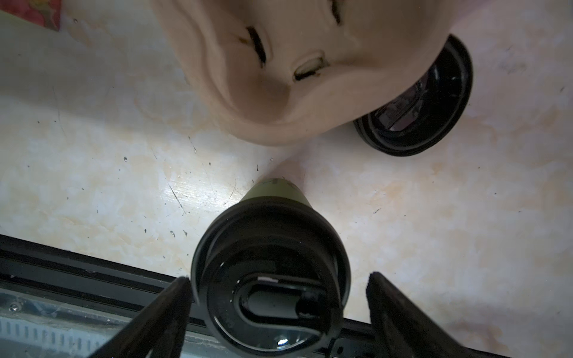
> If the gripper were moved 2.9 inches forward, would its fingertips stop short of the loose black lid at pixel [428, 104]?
Yes
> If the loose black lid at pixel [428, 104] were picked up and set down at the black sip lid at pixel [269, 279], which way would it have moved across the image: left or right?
left
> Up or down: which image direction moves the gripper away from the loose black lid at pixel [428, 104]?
down
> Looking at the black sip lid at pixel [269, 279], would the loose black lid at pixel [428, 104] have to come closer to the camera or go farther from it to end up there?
closer
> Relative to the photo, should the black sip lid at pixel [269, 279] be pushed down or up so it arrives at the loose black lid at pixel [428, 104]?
up
